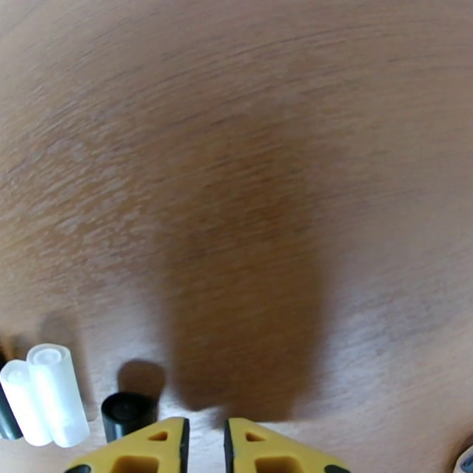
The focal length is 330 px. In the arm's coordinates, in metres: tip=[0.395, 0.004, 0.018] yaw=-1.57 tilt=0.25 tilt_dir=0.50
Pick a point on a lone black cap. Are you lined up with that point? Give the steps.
Lone black cap: at (125, 416)
Where the gripper would land: (225, 408)
Gap right in the picture ≈ -0.029 m
Gap up in the picture ≈ 0.001 m
Picture right, in the arm's axes = (cos(yaw), sin(yaw)) = (cos(-1.57), sin(-1.57)) = (0.001, -1.000)
Picture up, in the arm's axes = (-sin(yaw), cos(yaw)) = (1.000, 0.001)
Move = gap right × picture right + gap up × picture up = -0.029 × (0.001, -1.000) + 0.001 × (1.000, 0.001) = (0.001, 0.029) m
Goal = tip + move = (0.395, 0.004) + (0.001, 0.029) = (0.396, 0.033) m
Distance to move = √(0.001² + 0.029²) = 0.029 m
Lined up (within 0.02 m)? 0.029 ≥ 0.02, so no
